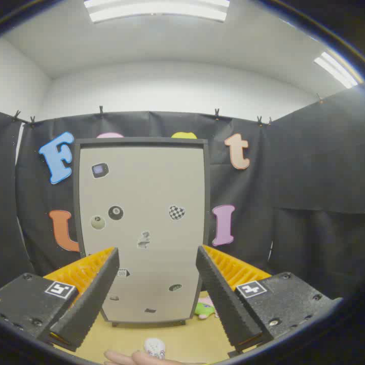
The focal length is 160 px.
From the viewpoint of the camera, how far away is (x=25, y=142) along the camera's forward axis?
70.7 cm

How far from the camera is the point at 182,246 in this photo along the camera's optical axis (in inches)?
18.32

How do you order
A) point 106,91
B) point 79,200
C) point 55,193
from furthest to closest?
point 106,91 > point 55,193 > point 79,200

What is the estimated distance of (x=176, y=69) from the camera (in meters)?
1.396

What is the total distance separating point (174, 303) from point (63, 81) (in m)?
2.505

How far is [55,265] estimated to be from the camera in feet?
2.473

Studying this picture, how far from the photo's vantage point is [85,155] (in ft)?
1.291

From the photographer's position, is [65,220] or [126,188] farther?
[65,220]

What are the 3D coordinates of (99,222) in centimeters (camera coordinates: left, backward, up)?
(22.8, -40.5, -13.2)

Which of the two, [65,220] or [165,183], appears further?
[65,220]

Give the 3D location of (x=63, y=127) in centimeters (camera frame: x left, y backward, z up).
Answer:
(75.2, -79.9, 43.1)

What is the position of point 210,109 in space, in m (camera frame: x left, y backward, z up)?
(-0.294, -1.406, 0.797)

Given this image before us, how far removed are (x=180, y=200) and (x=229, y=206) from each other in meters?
0.761

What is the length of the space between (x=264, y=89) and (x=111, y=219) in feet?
7.463

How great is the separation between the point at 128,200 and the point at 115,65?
1.937 metres

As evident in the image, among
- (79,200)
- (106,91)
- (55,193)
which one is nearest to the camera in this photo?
(79,200)

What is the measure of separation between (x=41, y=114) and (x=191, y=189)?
191.2 cm

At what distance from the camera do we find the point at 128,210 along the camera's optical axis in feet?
1.398

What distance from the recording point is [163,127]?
40.97 inches

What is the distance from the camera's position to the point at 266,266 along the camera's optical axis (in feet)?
3.180

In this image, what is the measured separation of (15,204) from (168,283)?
1167 millimetres

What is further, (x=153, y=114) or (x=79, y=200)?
(x=153, y=114)

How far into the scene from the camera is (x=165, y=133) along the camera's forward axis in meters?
1.046
